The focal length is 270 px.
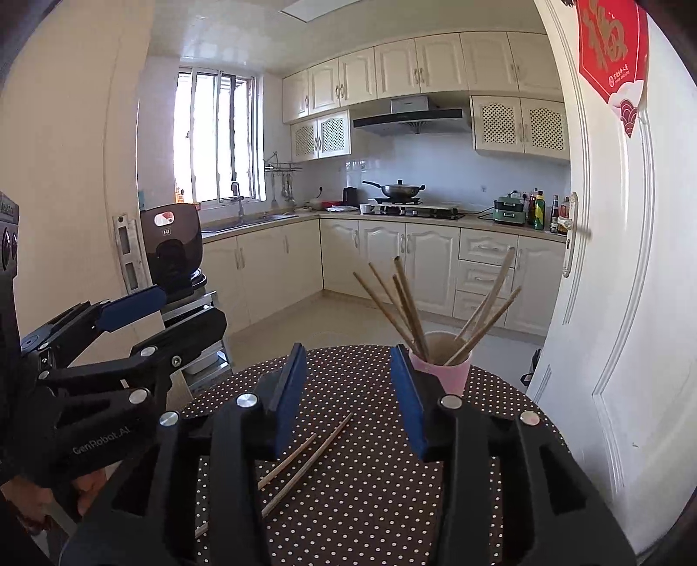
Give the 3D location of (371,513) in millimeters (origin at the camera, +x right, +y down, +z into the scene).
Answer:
(27, 233, 198)

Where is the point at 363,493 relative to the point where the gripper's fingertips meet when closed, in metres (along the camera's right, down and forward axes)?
(0.018, 0.186, 0.093)

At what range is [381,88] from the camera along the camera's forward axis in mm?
1683

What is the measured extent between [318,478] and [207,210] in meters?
2.178

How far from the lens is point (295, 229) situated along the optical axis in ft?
6.695

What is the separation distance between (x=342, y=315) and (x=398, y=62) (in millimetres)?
2071

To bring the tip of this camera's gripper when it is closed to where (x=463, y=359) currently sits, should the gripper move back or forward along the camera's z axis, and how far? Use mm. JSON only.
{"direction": "forward", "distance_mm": 154}

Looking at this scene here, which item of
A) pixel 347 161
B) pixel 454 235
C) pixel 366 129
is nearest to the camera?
pixel 454 235

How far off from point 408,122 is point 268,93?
1.454 meters

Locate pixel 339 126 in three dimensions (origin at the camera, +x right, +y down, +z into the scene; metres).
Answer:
(-0.056, -1.413, 2.119)

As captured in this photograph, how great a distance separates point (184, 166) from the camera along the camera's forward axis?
1.722 metres

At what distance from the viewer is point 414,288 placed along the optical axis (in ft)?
6.386

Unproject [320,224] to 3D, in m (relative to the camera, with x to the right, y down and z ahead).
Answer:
(-0.209, -0.507, 2.258)

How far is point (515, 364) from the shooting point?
132.7 cm

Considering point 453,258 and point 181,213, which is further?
point 453,258

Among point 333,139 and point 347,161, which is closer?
point 333,139

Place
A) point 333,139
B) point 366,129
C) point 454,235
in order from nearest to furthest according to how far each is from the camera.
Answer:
1. point 454,235
2. point 366,129
3. point 333,139

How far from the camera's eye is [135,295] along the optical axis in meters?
0.137

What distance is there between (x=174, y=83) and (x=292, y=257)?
181.1 cm

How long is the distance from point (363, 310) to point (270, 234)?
36.76 inches

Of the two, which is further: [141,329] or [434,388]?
[141,329]

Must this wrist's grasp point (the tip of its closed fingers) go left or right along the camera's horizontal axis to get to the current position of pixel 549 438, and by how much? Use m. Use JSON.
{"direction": "right", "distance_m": 0.060}

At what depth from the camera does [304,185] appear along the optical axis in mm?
2723

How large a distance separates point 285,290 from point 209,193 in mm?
1064

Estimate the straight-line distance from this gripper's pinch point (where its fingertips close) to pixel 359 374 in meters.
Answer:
0.316

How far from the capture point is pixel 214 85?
66.28 inches

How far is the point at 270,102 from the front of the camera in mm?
2135
